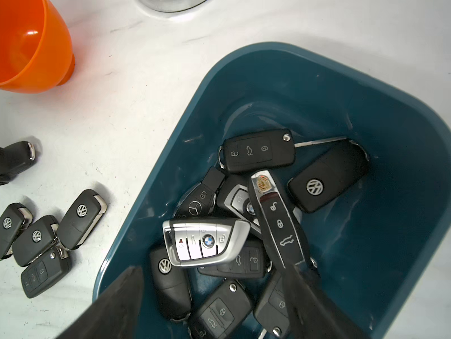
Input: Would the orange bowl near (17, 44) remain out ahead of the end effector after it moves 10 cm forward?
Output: Yep
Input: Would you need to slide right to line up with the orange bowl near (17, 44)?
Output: Nope
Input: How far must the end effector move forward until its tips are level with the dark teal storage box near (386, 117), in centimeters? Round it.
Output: 7 cm
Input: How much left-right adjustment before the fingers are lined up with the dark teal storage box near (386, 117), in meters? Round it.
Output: Right by 0.12 m
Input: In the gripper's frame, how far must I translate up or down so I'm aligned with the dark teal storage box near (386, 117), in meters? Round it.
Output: Up by 0.06 m
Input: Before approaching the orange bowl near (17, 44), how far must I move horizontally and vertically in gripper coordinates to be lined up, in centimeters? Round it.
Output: Left by 24 cm and up by 11 cm
